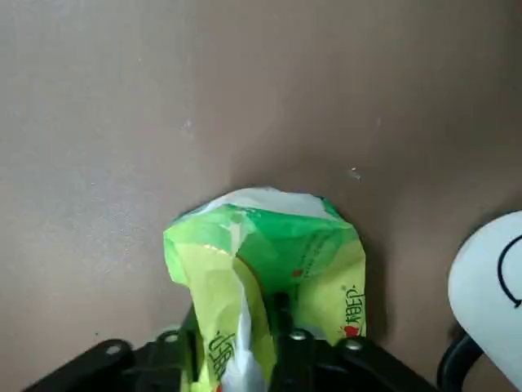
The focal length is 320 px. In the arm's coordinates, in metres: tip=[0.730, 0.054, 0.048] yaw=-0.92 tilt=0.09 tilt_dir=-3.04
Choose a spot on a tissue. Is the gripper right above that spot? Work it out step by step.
Tissue: at (261, 261)
Spot straight below the gripper: (244, 308)
Offset right in the image ≈ 0.010 m
Offset up in the image ≈ 0.033 m
Image right, in the arm's axes = (cos(yaw), sin(yaw)) = (cos(-0.92), sin(-0.92)) = (0.606, -0.796)
Image up, in the arm's axes = (-sin(yaw), cos(yaw)) = (0.796, 0.606)
Move = offset right × image right + offset up × image up = 0.010 × (0.606, -0.796) + 0.033 × (0.796, 0.606) = (0.032, 0.012) m
Target = tip + move = (0.730, 0.054) + (0.032, 0.012) = (0.762, 0.066) m
Distance to move = √(0.032² + 0.012²) = 0.034 m
Lined up (within 0.02 m)? 0.034 ≥ 0.02, so no
